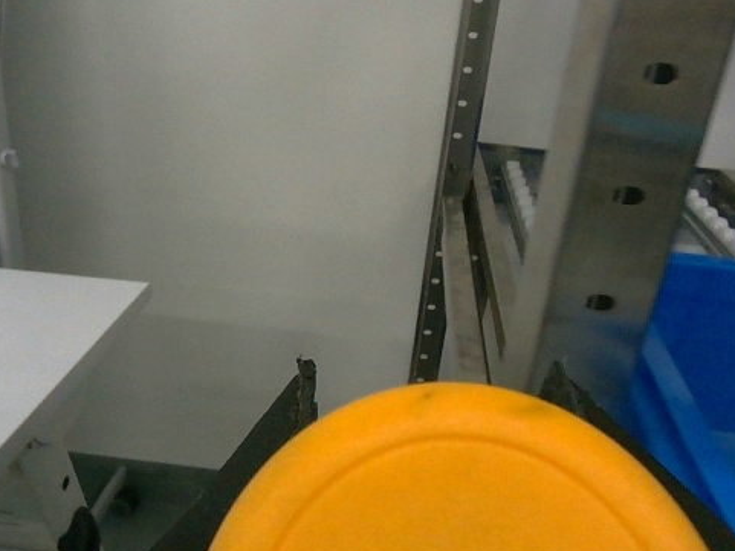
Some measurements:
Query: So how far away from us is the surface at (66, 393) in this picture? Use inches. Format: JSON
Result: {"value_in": 24.3}
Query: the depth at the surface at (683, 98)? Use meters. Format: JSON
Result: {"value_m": 0.234}
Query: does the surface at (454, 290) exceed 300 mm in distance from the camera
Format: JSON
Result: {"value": true}
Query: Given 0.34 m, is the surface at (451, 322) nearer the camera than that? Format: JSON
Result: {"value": false}
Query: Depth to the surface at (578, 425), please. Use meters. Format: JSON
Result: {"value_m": 0.081}
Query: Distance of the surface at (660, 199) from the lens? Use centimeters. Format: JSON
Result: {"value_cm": 25.2}
